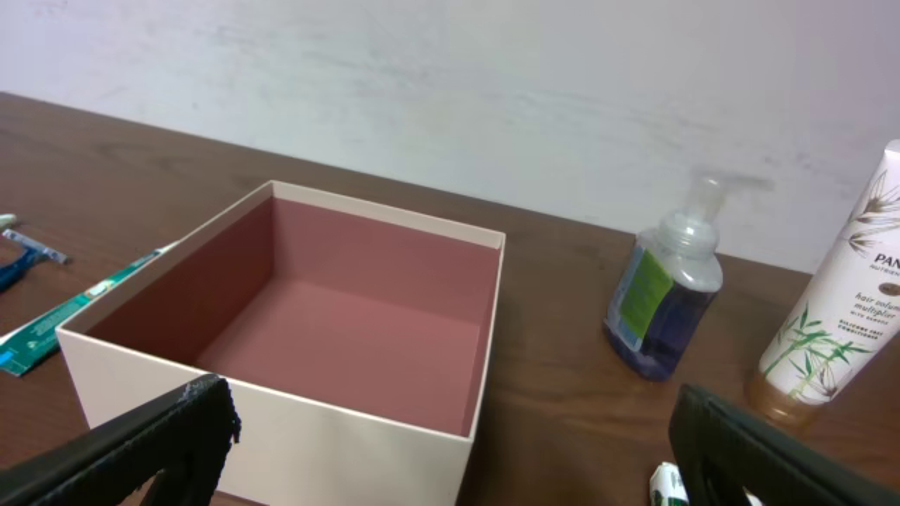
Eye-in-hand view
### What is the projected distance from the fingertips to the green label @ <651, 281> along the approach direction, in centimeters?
23.2 centimeters.

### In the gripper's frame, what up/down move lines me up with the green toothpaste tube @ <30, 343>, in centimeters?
10.0 centimeters down.

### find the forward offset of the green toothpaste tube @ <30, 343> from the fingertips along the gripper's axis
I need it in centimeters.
16.1 centimeters.

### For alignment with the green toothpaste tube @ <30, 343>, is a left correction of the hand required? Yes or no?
Yes.

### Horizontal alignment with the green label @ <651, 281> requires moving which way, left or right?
Right.

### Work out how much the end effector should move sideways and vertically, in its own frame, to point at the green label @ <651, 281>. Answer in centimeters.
15.4 centimeters right / 9.3 centimeters down.

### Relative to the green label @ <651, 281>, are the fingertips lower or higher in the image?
Lower.

